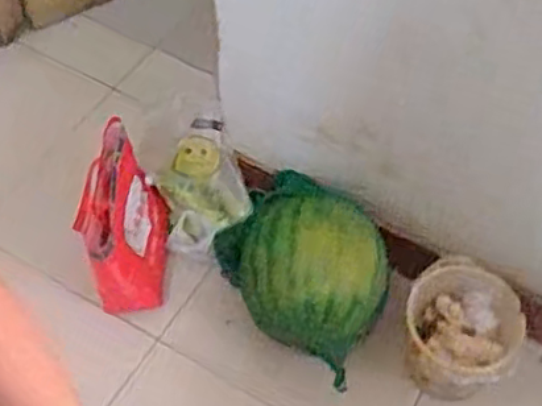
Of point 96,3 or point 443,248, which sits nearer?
point 443,248

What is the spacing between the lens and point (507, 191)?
1.354 metres

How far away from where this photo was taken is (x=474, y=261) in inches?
57.79

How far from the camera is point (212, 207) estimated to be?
158.0 cm

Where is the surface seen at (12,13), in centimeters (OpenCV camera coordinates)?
(-62.9, -46.2, 192.4)

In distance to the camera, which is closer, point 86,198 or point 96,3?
point 86,198

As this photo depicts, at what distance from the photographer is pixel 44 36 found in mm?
2013

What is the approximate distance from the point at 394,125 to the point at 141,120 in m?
0.565

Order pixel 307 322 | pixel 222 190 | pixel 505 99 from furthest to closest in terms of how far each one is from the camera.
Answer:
1. pixel 222 190
2. pixel 307 322
3. pixel 505 99

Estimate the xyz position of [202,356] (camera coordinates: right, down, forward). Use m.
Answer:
(-0.128, 0.287, 1.503)

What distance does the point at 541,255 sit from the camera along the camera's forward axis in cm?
139.6

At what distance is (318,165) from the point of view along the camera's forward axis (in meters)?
1.515

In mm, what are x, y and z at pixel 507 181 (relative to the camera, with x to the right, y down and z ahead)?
(404, -37, 1341)

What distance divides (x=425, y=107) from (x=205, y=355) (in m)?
0.617

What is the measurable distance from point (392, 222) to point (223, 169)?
1.146 feet

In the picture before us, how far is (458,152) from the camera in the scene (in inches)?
52.98

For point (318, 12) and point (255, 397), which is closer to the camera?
point (318, 12)

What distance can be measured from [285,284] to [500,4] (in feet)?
1.971

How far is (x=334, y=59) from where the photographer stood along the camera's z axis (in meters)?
1.334

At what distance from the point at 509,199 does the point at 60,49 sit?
3.910 feet

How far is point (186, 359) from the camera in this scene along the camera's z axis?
59.13 inches

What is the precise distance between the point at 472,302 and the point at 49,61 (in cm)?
118.9

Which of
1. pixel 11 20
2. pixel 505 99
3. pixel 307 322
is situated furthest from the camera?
pixel 11 20
